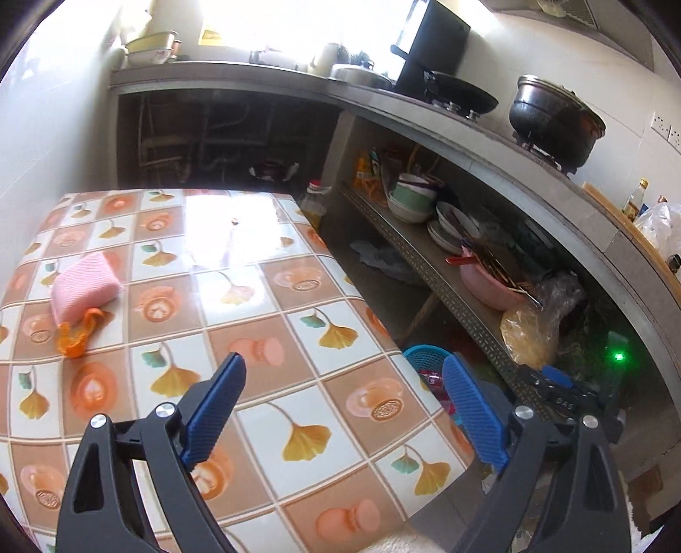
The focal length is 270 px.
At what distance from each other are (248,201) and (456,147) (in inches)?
18.49

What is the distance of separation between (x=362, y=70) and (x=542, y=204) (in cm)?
82.7

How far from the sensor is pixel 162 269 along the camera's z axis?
0.305 m

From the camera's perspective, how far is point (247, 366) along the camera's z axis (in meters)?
0.247

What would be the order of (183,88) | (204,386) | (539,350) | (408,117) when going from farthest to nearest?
(183,88) → (408,117) → (539,350) → (204,386)

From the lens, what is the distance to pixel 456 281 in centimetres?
71.4

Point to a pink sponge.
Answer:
(83,289)

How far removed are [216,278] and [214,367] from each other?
0.131m

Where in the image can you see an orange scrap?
[76,336]

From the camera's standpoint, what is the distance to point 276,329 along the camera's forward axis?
295mm

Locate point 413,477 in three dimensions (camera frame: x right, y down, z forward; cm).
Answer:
(7.1, 19.3, 19.8)

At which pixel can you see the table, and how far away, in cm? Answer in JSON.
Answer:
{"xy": [254, 306], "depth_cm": 31.0}

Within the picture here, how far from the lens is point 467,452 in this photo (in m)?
0.233

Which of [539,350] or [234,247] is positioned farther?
[539,350]

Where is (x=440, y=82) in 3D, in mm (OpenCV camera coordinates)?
(331, -652, 673)

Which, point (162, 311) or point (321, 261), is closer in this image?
point (162, 311)

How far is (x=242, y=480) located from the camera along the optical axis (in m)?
0.160

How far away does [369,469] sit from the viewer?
197mm

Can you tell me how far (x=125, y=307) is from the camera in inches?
9.47

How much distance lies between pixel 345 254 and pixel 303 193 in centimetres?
36.6
